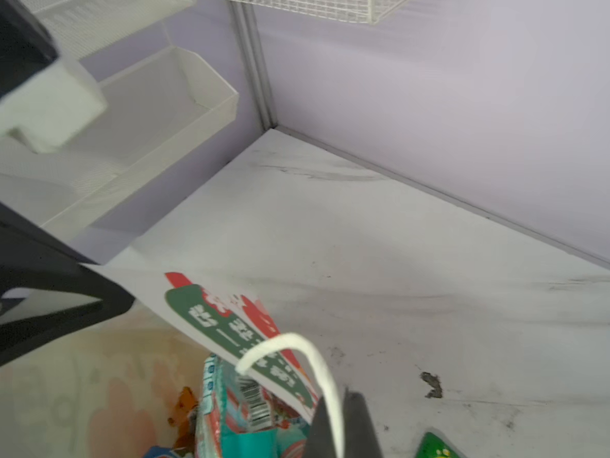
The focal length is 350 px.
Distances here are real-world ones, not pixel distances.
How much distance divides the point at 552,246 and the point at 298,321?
15.59 inches

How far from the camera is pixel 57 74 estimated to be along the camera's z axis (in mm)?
119

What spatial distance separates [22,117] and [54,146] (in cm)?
1.2

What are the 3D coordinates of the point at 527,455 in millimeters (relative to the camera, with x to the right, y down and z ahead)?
(238, 225, 357)

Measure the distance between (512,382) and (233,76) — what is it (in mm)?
686

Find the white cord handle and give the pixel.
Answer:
[308,348]

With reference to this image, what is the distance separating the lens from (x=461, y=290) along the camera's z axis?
48.1 cm

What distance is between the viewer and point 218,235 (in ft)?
2.028

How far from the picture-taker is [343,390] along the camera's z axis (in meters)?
0.432

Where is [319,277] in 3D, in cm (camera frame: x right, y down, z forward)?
(2.4, 6.8, 53.4)

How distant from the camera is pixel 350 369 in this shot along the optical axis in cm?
44.5

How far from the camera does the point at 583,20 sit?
1.092ft

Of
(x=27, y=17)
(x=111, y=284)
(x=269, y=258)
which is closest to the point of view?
(x=27, y=17)

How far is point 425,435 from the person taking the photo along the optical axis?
0.379 metres

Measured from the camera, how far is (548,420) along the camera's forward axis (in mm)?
371

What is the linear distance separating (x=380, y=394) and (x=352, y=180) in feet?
1.164

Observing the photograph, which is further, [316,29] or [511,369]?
[316,29]

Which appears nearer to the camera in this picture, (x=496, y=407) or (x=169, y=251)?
(x=496, y=407)
